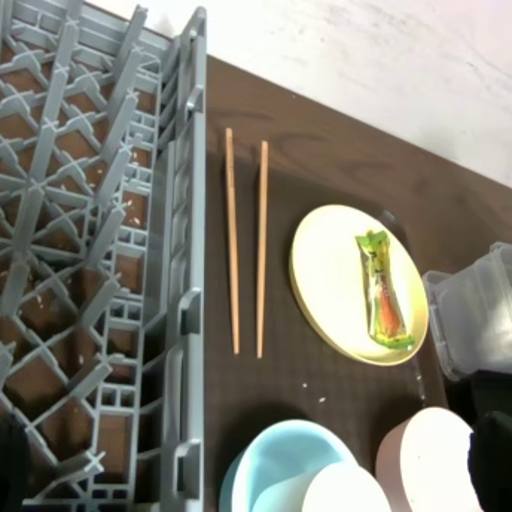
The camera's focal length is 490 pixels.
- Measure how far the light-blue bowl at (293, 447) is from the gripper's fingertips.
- The light-blue bowl at (293, 447) is 30.5 centimeters away.
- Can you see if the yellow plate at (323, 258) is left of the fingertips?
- Nope
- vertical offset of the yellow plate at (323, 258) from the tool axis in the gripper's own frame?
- Go 14.7 centimeters down.
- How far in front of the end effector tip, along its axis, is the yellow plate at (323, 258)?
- It's 40.2 centimeters.
